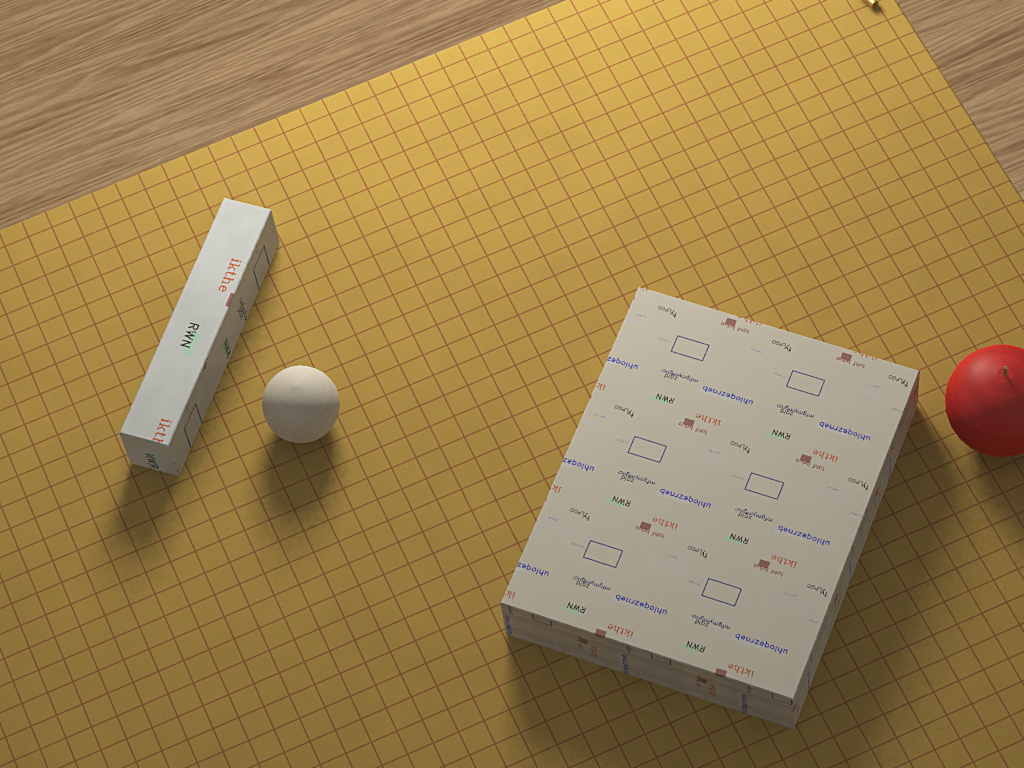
> What is the depth value of the point at (685, 617)? Tell me briefly.
Looks like 6.9 ft.
> How far away from the viewer does the point at (286, 757) sit? Tell me briefly.
The camera is 7.0 ft from the point at (286, 757).
> Straight-line distance, the box at pixel (712, 506) to the ball at pixel (300, 404)? Tell me briefly.
Estimated: 1.0 ft.
> Distance of the point at (844, 506) from the lens? Tell me briefly.
Estimated at 7.0 ft.
> Let me check the distance from the point at (921, 307) to the point at (685, 617). Tell me briefly.
It comes to 1.0 ft.
> What distance is the box at pixel (712, 506) from the camera at? Tell me briefly.
Maybe 7.0 ft.
> What's the depth to the ball at pixel (300, 404)? Tell me briefly.
Maybe 7.2 ft.
> How far does the camera sit from the point at (763, 684)? Tell me briefly.
I'd estimate 6.8 ft.
